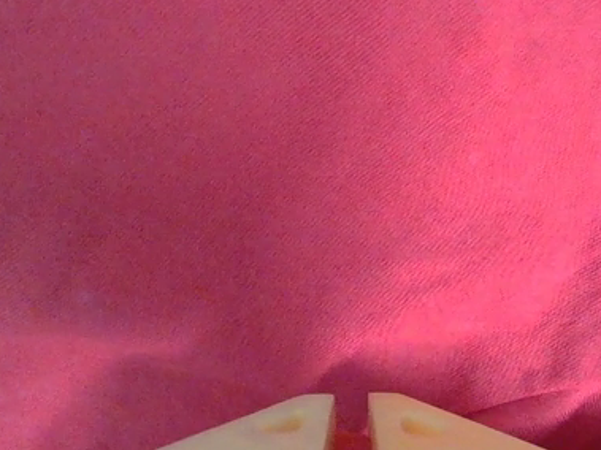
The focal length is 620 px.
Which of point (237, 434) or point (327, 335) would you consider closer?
point (237, 434)

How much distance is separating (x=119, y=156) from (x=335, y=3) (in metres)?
0.041

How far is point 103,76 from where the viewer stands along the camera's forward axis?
0.311 ft

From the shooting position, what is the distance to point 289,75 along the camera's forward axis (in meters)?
0.095

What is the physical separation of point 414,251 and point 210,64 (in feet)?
0.145

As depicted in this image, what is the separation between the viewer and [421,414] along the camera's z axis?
82 millimetres

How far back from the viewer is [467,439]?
74 mm

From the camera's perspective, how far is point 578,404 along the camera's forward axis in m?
0.115

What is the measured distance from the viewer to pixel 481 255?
0.337ft

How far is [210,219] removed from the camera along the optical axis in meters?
0.103

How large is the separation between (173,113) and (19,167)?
26 mm

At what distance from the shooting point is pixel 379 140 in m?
0.097

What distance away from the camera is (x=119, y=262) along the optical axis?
0.105 meters

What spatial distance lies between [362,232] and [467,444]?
0.039m

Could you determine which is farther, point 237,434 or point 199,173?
point 199,173

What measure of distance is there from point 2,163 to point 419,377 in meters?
0.079

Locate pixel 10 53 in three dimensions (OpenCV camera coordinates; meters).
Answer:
(-0.042, -0.025, 0.092)

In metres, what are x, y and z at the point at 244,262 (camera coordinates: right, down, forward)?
(-0.009, 0.006, 0.105)

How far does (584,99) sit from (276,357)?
67 mm

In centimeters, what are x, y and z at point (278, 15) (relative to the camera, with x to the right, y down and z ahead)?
(-0.3, -3.1, 9.1)
